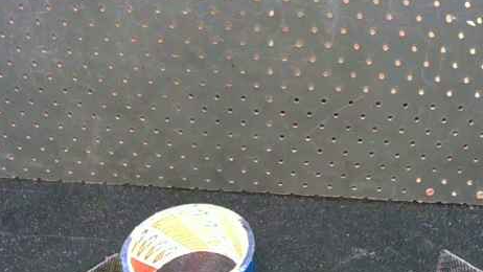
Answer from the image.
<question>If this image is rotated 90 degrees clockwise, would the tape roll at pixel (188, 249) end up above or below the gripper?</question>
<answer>Above</answer>
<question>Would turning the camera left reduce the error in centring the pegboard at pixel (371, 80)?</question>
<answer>No</answer>
